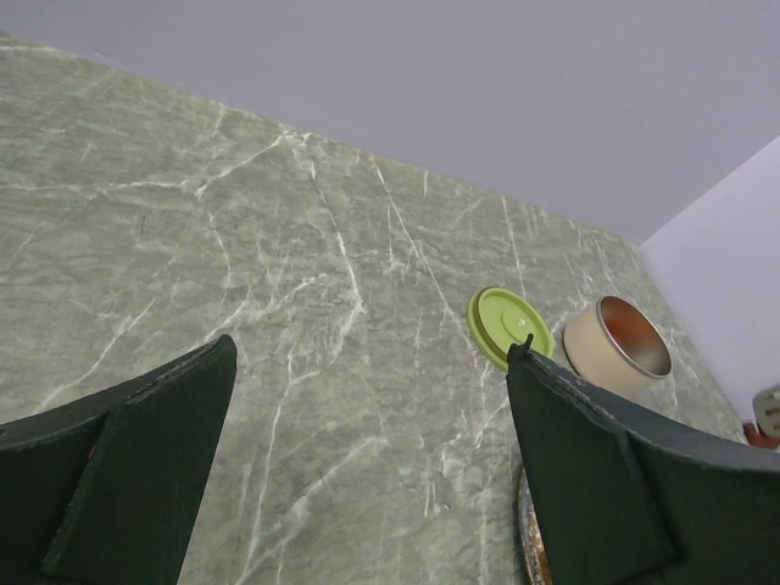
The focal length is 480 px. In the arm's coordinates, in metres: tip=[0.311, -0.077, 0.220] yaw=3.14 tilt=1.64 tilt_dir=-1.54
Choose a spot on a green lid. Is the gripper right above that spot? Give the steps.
Green lid: at (502, 319)
Where the gripper would land: (210, 538)
Gap right in the picture ≈ 0.253 m
Gap up in the picture ≈ 0.264 m
Picture right, in the arm's axes = (cos(yaw), sin(yaw)) = (cos(3.14), sin(3.14)) = (-1.000, 0.002)
Picture up, in the arm's axes = (-sin(yaw), cos(yaw)) = (-0.002, -1.000)
Move = gap right · picture right + gap up · picture up = 0.253 · (-1.000, 0.002) + 0.264 · (-0.002, -1.000) = (-0.254, -0.263) m
New position = tip + move = (0.311, -0.077) + (-0.254, -0.263) = (0.057, -0.340) m
Length of the move = √((-0.254)² + (-0.263)²) = 0.366 m
Lined up (within 0.02 m)? 0.366 ≥ 0.02, so no
